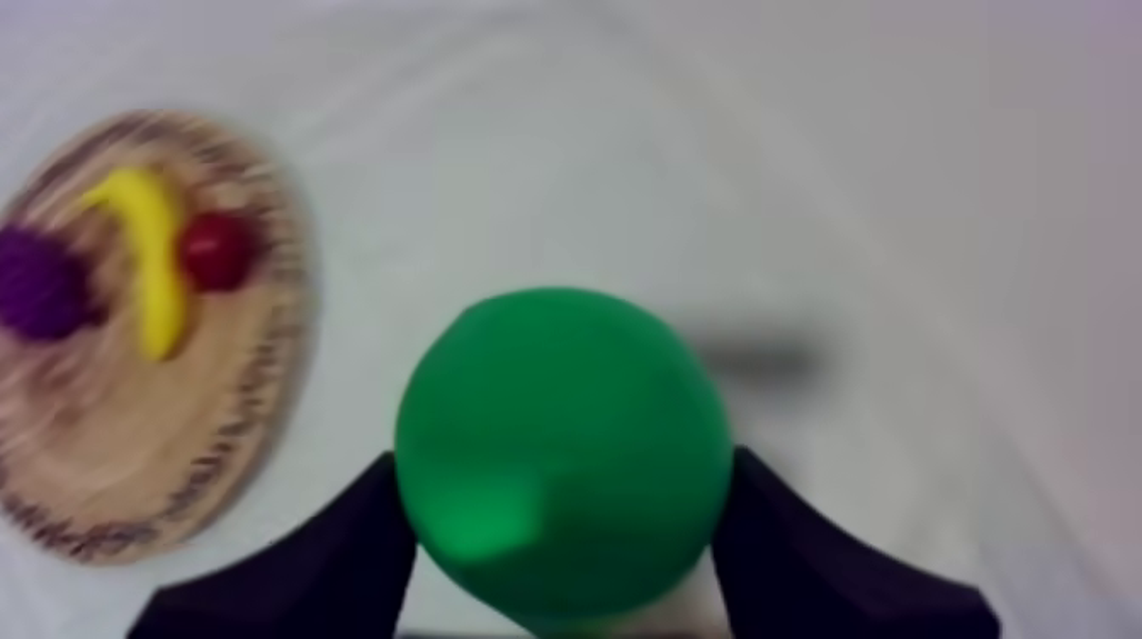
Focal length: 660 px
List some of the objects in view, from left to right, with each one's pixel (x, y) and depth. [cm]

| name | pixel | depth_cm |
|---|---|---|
| purple toy grapes | [45, 294] | 30.2 |
| round wooden board | [109, 454] | 32.3 |
| yellow toy banana | [152, 218] | 32.8 |
| red toy apple | [218, 248] | 31.3 |

